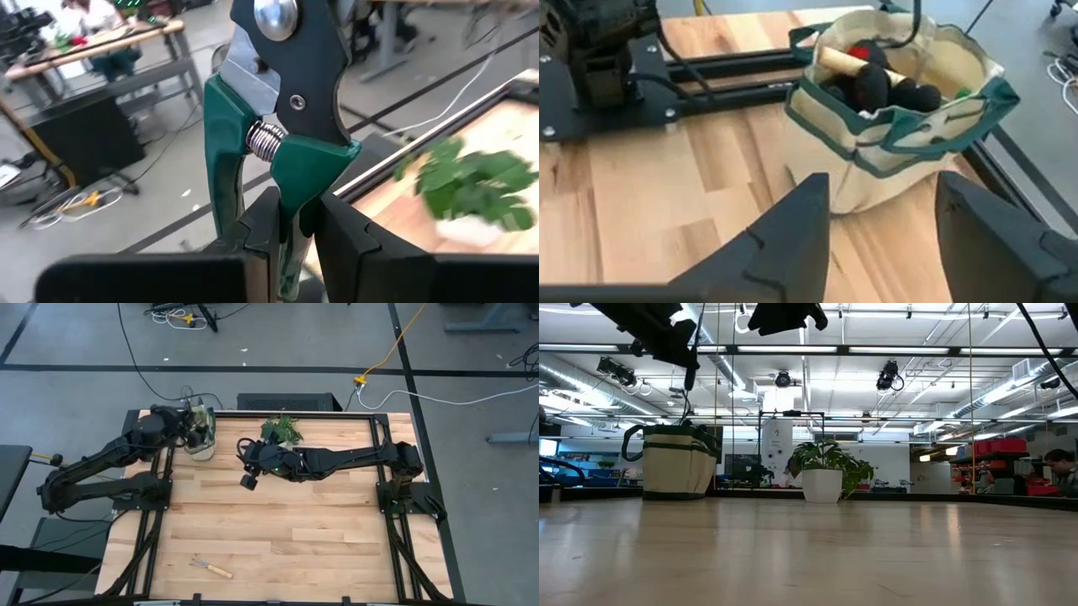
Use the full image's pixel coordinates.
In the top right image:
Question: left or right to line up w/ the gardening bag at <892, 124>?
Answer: right

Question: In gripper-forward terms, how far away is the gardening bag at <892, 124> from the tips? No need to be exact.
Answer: ~23 cm

